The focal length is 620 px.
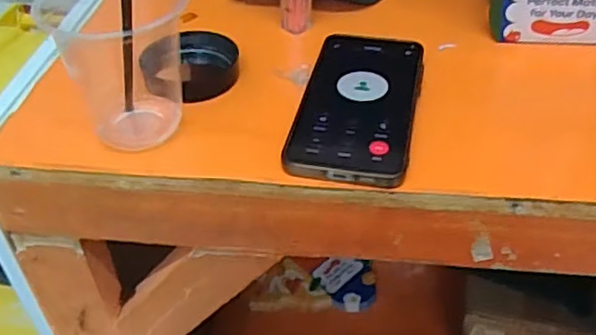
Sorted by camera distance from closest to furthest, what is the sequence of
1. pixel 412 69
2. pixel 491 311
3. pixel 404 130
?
pixel 404 130
pixel 412 69
pixel 491 311

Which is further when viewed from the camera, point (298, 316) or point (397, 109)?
point (298, 316)

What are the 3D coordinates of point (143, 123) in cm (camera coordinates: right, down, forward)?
(-10.9, -3.1, 43.8)

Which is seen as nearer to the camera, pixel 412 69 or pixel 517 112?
pixel 412 69

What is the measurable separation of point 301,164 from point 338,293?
0.762 metres

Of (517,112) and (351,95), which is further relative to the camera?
(517,112)

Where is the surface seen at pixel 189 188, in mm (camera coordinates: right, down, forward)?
(-70, 14, 402)

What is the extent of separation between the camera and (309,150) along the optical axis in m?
0.400

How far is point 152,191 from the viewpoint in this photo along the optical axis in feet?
1.348

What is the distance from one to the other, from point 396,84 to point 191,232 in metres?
0.179

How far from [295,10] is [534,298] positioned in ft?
2.259

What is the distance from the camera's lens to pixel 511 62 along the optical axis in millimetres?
533

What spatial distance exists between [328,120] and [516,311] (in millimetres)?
704

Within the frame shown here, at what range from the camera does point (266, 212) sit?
0.404 metres

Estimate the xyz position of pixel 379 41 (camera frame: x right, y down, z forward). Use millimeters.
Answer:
(65, -101, 494)

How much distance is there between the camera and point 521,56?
52.9cm

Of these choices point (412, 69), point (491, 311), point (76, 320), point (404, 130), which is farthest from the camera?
point (491, 311)

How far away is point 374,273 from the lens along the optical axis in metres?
1.143

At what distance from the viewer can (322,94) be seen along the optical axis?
0.445 meters

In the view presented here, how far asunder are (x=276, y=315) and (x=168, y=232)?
0.675m

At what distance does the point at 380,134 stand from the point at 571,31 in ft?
0.660

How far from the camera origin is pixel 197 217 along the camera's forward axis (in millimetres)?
425

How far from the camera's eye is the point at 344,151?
1.308 feet
